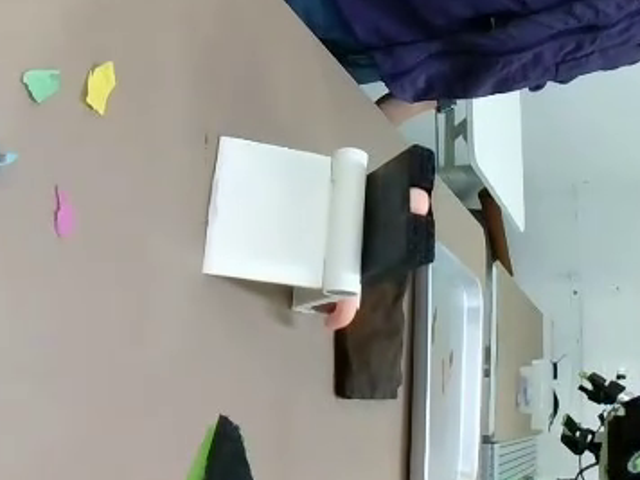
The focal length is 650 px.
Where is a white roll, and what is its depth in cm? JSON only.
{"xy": [347, 164], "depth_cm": 48.4}
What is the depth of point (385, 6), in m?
0.76
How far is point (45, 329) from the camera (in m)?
0.31
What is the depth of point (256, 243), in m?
0.46
